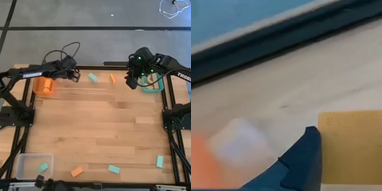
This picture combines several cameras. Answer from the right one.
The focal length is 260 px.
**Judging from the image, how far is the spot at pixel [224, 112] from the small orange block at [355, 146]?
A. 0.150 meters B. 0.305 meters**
A

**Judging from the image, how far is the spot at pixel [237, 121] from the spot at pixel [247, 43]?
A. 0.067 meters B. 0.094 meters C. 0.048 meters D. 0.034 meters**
A

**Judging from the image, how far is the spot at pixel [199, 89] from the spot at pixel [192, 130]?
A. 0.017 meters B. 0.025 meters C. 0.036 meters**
C

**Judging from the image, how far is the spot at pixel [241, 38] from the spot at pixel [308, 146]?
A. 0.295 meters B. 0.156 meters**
B

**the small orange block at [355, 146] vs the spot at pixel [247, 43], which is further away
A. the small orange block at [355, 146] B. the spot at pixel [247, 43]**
B

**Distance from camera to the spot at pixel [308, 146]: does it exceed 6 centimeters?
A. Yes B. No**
A

